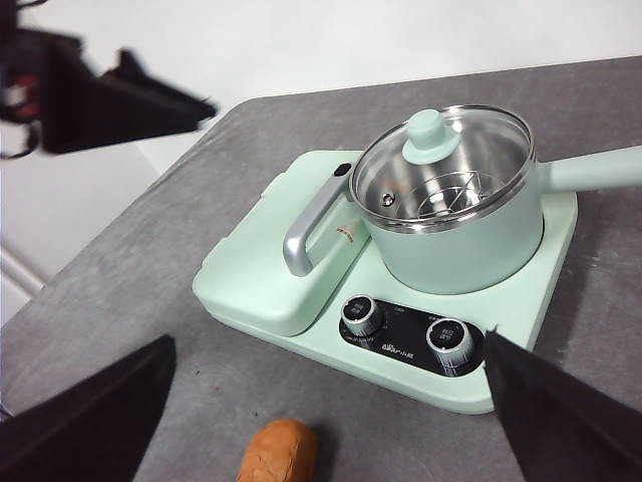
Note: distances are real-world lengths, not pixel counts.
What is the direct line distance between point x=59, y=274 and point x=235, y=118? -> 491 millimetres
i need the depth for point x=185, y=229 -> 777 millimetres
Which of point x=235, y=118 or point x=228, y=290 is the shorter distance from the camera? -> Point x=228, y=290
